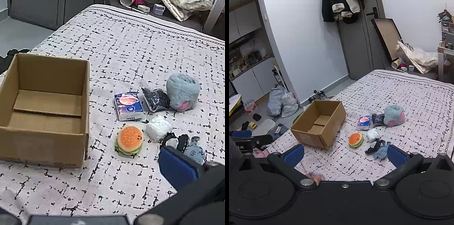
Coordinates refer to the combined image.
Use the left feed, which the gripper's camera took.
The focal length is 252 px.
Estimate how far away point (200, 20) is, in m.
1.094
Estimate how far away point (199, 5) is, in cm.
100.6
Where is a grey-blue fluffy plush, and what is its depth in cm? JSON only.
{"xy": [182, 92], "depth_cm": 50.3}
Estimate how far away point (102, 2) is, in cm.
153.4
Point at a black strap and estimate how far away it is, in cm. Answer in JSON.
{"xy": [182, 143], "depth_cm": 43.4}
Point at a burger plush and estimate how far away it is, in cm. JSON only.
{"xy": [129, 140], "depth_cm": 45.2}
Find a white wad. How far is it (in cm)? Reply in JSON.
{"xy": [159, 128], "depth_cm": 47.0}
